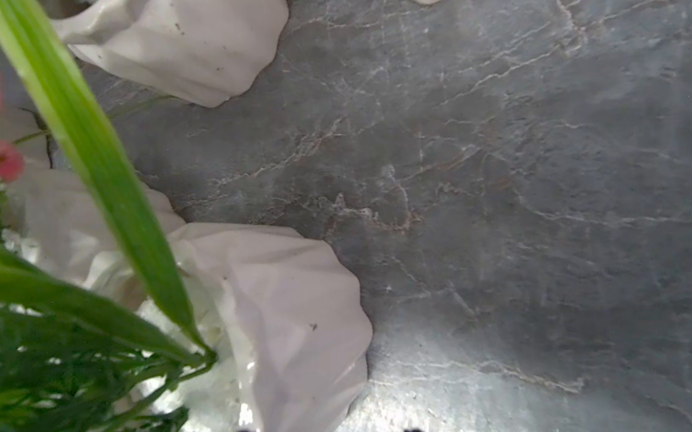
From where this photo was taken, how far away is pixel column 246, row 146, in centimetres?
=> 21.3
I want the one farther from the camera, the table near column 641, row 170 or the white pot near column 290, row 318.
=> table
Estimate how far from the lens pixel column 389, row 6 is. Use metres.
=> 0.190
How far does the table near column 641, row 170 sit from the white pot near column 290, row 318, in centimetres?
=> 12.7
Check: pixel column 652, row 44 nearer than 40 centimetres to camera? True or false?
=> True
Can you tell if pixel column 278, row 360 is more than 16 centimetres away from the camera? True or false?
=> False
